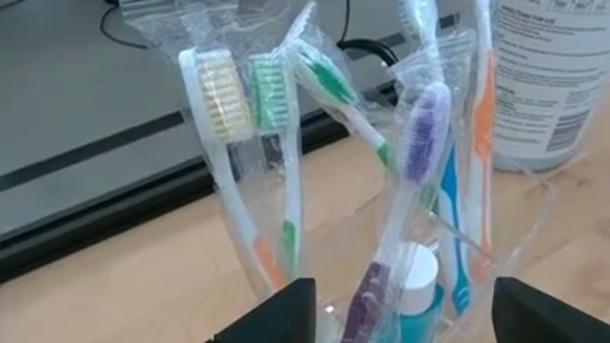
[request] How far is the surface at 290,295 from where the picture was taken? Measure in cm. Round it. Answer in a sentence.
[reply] In camera coordinates, the surface at 290,295 has a depth of 9 cm.
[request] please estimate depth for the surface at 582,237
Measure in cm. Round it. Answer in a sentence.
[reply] The distance from the camera to the surface at 582,237 is 29 cm.
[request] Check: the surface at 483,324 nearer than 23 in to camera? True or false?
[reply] True
